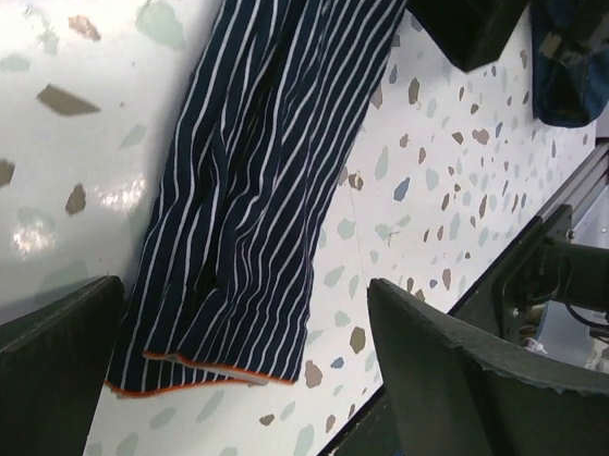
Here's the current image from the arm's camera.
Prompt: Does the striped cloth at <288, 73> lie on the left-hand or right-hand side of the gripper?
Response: Confirmed: right.

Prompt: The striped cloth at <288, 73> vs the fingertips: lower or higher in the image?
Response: The striped cloth at <288, 73> is higher in the image.

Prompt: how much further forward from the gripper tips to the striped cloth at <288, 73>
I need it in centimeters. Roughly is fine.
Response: Approx. 8 cm.

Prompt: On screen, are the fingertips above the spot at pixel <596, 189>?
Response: No.

